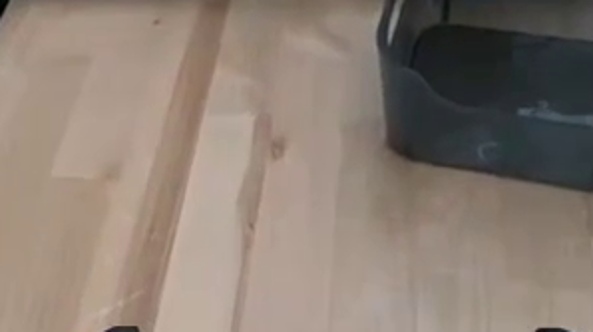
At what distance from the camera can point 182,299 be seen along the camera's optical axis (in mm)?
353

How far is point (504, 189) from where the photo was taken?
0.381 metres

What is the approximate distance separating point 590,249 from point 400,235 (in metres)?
0.102

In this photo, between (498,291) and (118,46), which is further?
(118,46)

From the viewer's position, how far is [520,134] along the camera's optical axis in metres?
0.352

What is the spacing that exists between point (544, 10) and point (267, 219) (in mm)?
241

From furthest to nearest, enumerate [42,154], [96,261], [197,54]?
[197,54] → [42,154] → [96,261]

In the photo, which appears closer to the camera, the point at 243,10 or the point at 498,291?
the point at 498,291

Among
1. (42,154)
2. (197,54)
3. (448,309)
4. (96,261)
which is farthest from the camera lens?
(197,54)

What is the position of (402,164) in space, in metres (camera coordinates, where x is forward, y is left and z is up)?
(0.399, -0.064, 0.000)

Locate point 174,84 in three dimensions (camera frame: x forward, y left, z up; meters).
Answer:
(0.458, 0.086, 0.056)

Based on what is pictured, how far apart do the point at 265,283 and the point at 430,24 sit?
0.728ft

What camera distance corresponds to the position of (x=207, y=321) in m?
0.344

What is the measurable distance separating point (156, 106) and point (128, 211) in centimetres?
8.7

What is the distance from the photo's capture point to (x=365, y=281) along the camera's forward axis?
1.152 feet

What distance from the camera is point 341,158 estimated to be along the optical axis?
0.406 meters

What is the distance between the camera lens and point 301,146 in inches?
16.29

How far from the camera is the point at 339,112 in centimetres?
42.9

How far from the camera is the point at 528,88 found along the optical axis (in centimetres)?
42.5

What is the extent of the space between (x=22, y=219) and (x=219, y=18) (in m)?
0.209

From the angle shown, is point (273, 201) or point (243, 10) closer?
point (273, 201)

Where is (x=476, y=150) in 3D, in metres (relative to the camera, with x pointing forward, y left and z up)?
(0.371, -0.101, 0.008)

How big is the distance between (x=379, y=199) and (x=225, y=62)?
160 mm
